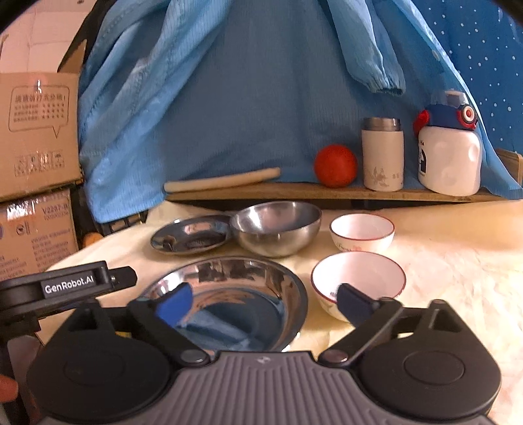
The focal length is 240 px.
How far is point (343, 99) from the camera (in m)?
0.336
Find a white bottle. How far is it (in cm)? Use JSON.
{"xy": [449, 161], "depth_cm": 25.9}
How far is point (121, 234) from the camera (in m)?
0.400
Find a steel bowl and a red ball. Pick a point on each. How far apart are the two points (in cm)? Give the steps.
Steel bowl: at (258, 225), depth ≈ 36.2 cm
Red ball: at (335, 162), depth ≈ 35.3 cm
Offset in the image plane ≈ 15.1 cm
Depth offset = 36.2 − 35.3 = 0.9 cm
Total distance = √(offset in the image plane² + depth offset²) = √(15.1² + 0.9²) = 15.1 cm
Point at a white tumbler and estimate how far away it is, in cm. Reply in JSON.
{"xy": [382, 135], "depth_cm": 29.8}
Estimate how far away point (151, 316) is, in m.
0.074
